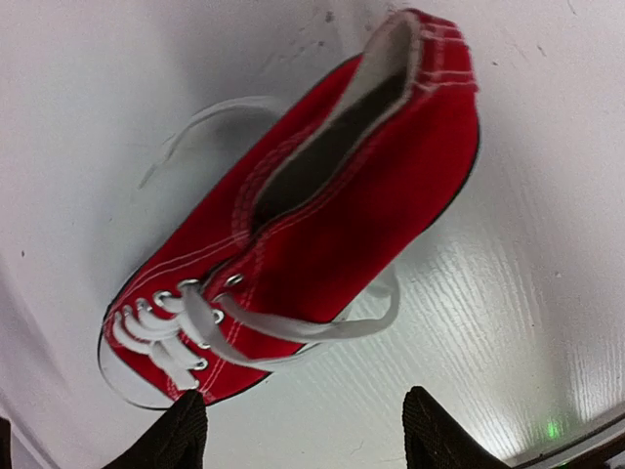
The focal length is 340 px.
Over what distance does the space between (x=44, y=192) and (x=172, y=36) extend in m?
0.163

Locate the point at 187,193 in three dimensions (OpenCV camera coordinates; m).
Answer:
(-0.063, -0.022, 0.172)

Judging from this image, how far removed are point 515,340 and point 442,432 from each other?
0.113 m

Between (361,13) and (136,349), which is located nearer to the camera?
(361,13)

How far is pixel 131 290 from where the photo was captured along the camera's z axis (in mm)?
144

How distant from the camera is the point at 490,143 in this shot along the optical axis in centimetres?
12.7

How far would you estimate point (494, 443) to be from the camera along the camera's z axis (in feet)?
0.561

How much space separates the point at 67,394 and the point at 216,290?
33.7 centimetres

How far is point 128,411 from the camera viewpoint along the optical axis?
0.262m

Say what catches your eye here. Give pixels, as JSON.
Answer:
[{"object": "loose white lace", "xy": [375, 327]}]

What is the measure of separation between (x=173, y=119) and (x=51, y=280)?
19.8 cm

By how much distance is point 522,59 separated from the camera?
111 mm

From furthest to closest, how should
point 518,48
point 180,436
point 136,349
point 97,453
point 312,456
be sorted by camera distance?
point 97,453
point 312,456
point 136,349
point 518,48
point 180,436

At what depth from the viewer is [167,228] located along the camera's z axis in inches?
7.16

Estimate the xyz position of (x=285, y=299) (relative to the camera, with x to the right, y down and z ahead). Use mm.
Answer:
(-8, 26, 135)

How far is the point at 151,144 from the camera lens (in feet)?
0.555

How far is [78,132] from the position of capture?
18.1cm

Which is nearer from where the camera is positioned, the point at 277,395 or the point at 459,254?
the point at 459,254
